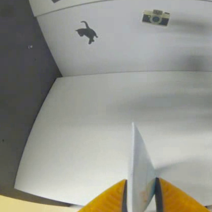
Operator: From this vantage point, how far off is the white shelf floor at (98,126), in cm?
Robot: Approximately 23.6 cm.
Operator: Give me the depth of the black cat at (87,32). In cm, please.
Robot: Close to 28.1 cm.
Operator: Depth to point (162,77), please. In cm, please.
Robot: Roughly 28.8 cm from the viewpoint.
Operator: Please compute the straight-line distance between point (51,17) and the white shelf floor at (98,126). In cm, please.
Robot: roughly 24.1 cm
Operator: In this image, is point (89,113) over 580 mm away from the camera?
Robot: no
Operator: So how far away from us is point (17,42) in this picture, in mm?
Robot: Around 222 mm.
